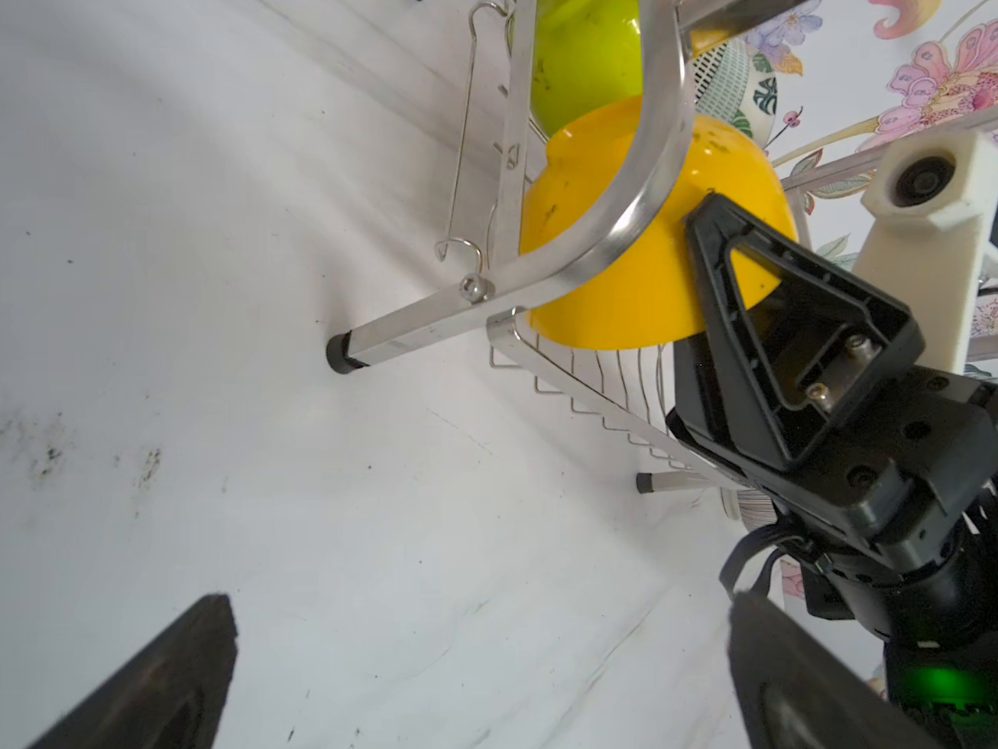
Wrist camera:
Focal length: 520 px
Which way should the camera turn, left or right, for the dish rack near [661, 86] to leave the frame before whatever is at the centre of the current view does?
left

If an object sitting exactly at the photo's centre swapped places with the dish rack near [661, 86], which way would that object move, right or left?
right

